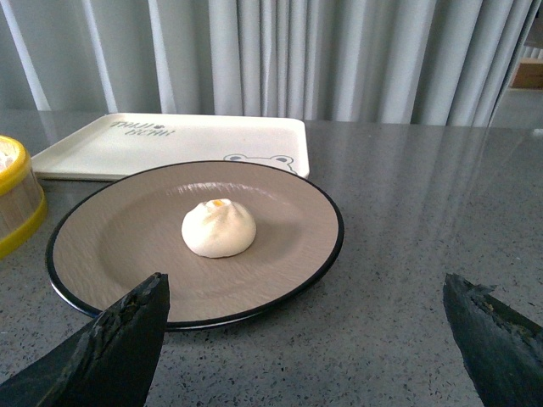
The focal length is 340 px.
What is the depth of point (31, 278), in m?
0.278
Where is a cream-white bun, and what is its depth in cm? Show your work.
Position in the image: (219, 228)
Endpoints: (181, 228), (255, 228)
Size in pixels = 255 - 181 = 74 px
Real size ≈ 5.9 cm
Depth = focal length · real size / size in pixels = 340 · 5.9 / 74 = 27.1 cm
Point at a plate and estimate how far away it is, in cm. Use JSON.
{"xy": [120, 237], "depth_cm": 27.8}
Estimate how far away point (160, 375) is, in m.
0.206
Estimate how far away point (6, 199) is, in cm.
30.0
